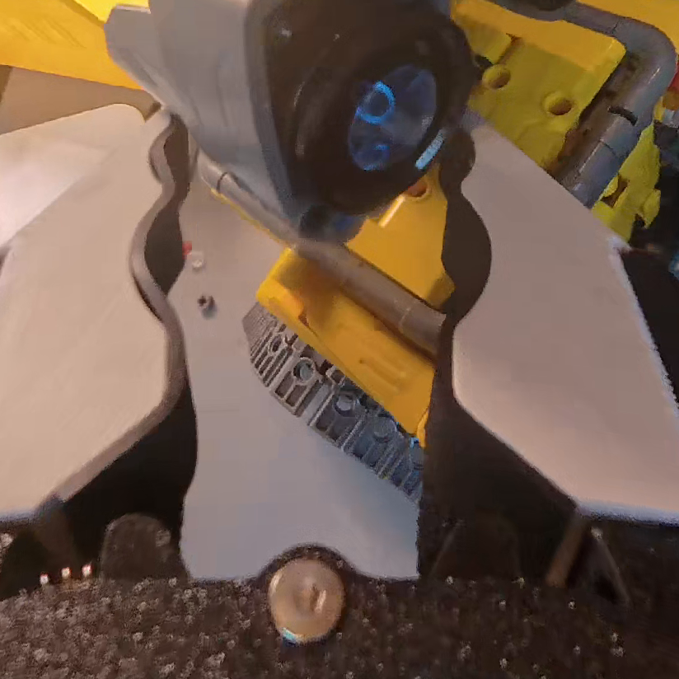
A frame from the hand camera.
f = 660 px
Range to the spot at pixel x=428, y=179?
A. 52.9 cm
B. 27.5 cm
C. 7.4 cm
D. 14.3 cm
D

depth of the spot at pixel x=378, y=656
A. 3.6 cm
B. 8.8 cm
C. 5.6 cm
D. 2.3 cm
C

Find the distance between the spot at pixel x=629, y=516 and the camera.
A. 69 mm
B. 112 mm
A

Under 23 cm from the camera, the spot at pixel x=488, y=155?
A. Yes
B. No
A

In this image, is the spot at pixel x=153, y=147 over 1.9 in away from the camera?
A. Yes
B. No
A

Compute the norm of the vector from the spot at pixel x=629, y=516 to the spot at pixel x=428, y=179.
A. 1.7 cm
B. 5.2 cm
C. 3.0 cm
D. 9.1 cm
D

